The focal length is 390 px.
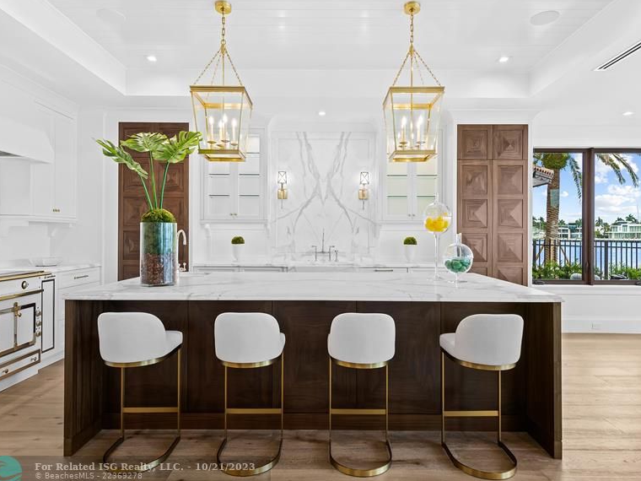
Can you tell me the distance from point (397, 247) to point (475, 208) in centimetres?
121

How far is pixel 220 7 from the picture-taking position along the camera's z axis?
3.16 metres

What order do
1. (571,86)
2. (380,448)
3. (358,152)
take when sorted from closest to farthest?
1. (380,448)
2. (571,86)
3. (358,152)

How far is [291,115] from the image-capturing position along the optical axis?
5.09 meters

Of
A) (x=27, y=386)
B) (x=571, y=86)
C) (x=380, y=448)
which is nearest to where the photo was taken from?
(x=380, y=448)

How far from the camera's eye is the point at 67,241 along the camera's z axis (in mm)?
4749

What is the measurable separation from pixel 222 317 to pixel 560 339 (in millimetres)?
1956

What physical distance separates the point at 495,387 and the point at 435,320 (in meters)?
0.60

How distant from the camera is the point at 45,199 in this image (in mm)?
4254

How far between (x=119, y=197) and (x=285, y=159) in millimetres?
2214

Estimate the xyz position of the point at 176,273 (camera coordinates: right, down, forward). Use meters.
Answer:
(-0.98, 0.23, 2.69)

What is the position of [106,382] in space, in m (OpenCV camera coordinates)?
(-1.42, 0.94, 2.63)

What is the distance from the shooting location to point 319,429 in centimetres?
262

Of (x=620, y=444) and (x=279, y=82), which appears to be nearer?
(x=620, y=444)

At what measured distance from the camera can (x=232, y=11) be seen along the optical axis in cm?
328

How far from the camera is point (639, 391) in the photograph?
3.29 metres

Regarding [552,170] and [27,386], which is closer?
[27,386]

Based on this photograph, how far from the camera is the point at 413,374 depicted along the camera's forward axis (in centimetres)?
258

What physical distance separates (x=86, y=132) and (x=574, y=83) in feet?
18.1

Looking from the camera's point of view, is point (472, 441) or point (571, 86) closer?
point (472, 441)

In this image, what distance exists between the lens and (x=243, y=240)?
519 cm

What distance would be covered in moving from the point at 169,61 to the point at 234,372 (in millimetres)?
3398

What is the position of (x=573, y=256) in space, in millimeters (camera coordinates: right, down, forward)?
(3741, 230, 5735)
